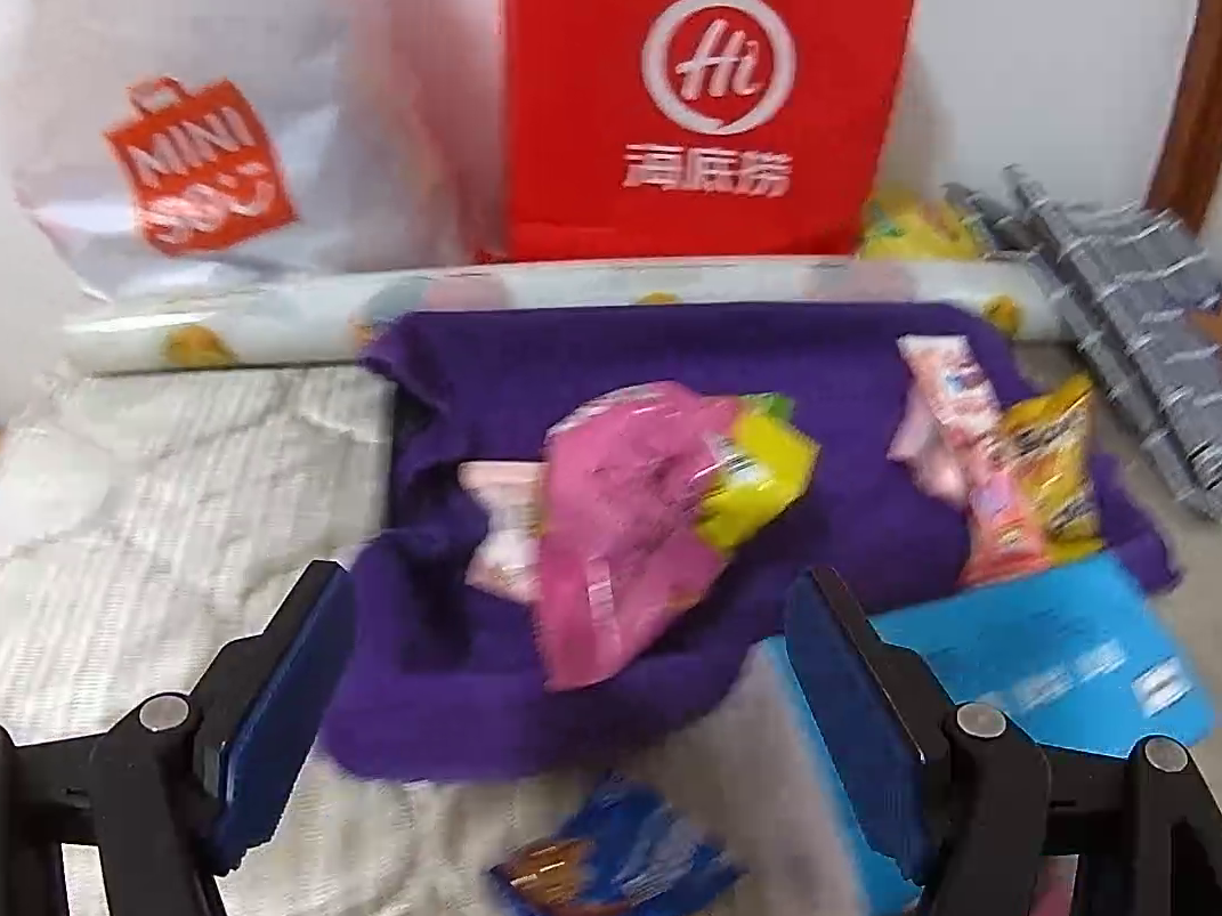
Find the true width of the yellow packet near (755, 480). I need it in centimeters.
2.5
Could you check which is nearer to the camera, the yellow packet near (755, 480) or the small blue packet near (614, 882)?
small blue packet
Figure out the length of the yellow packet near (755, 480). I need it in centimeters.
4.3
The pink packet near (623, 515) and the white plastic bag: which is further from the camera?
white plastic bag
